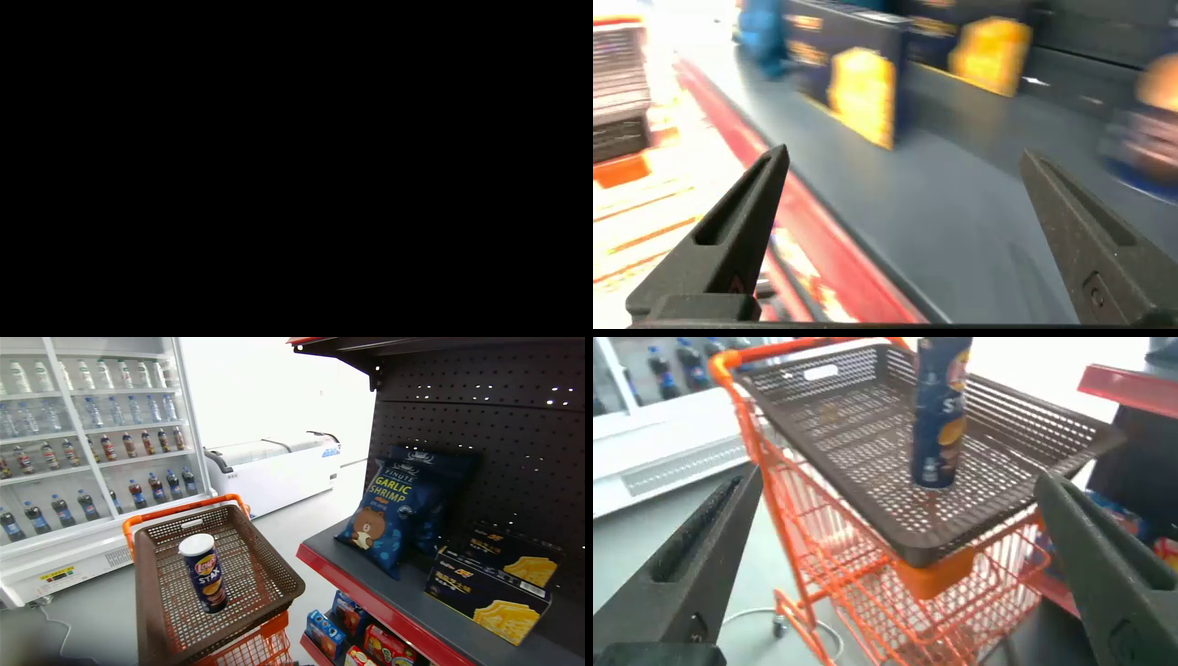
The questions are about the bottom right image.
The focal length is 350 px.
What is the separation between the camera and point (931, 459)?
46.6 centimetres

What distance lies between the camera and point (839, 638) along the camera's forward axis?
1.071m

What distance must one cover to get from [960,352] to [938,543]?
201 mm

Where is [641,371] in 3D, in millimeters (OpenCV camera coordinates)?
(-995, -534, 1407)

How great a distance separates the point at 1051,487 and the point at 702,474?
5.645ft

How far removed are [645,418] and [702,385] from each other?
0.949 ft

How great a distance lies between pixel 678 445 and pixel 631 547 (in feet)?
1.474

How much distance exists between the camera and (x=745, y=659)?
1021 millimetres

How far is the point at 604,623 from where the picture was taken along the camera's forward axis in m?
0.066

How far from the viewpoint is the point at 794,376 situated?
2.257 feet

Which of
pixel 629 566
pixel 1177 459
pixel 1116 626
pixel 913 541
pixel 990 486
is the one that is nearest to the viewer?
pixel 1116 626

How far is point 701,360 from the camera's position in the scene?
4.960ft

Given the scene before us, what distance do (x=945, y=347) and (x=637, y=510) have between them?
1.606 metres

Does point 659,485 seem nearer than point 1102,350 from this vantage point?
No

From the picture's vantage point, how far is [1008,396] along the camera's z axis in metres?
0.565

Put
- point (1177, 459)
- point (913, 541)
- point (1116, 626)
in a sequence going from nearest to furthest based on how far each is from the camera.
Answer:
1. point (1116, 626)
2. point (913, 541)
3. point (1177, 459)

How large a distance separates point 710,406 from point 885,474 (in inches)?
49.49

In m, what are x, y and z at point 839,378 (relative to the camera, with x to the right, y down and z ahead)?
(-0.095, -0.254, 0.729)

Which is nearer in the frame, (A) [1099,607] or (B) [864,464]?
(A) [1099,607]

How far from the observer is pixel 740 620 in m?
1.118

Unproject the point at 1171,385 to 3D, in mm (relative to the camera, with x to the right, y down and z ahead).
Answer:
(371, -150, 476)

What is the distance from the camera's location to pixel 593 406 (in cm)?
132.8

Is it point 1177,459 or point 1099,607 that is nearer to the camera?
point 1099,607
